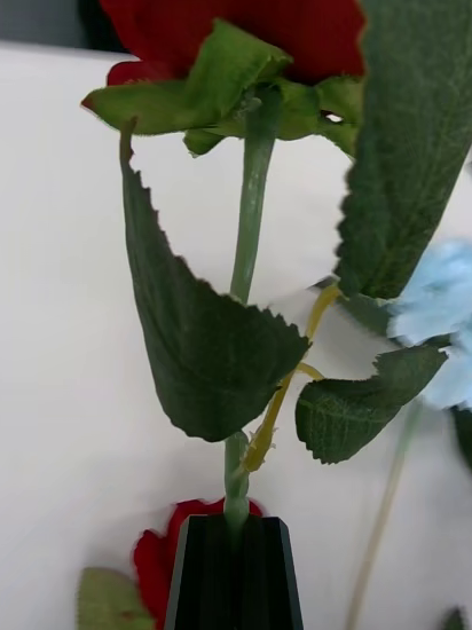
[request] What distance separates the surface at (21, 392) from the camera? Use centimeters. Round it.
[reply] about 25 cm
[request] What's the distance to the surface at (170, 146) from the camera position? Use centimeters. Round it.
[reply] about 30 cm
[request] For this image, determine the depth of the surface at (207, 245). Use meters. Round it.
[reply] about 0.30 m
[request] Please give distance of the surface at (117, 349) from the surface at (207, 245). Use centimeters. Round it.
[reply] about 9 cm
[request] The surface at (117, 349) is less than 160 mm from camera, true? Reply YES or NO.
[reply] NO
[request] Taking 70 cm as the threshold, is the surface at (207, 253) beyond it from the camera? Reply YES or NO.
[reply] NO
